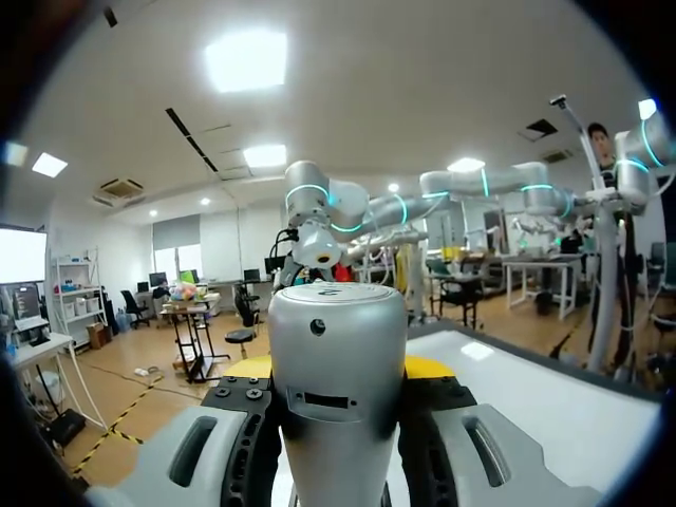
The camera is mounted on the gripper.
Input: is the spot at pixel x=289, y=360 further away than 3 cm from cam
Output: Yes
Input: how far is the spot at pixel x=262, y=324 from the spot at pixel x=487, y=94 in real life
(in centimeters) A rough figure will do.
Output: 460
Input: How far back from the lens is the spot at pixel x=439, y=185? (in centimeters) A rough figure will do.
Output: 66
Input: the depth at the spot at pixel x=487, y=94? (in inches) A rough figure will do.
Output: 60
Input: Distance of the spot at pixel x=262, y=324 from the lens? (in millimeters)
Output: 3543
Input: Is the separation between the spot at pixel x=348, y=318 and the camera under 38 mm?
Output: No
